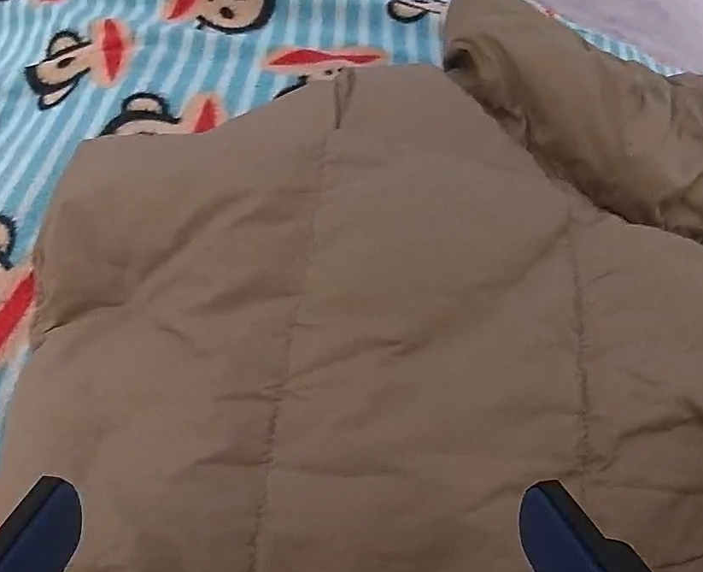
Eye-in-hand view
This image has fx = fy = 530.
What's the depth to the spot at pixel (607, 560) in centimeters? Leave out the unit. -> 7.3
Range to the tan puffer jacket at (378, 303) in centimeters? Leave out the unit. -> 16.5
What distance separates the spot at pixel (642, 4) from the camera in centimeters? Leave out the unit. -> 46.6
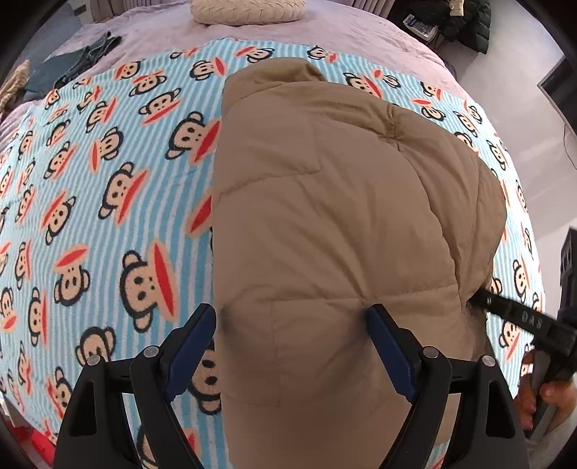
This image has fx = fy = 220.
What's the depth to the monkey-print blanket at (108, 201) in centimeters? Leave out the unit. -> 20.8
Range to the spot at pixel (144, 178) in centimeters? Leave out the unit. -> 22.2
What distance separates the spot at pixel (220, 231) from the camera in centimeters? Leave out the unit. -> 13.7
